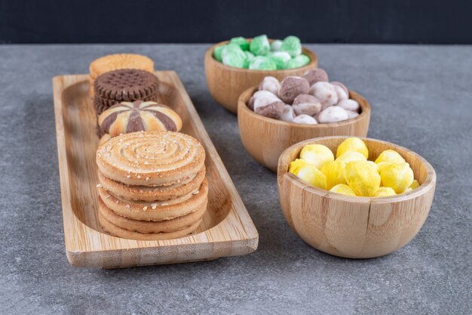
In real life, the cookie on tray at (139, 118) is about six centimetres long.
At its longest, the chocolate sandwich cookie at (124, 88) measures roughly five centimetres.
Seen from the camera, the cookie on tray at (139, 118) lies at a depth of seventy-three centimetres.
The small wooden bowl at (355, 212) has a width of nine centimetres.
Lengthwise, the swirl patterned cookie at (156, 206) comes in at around six centimetres.
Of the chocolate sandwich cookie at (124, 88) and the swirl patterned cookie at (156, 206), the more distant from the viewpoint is the chocolate sandwich cookie.
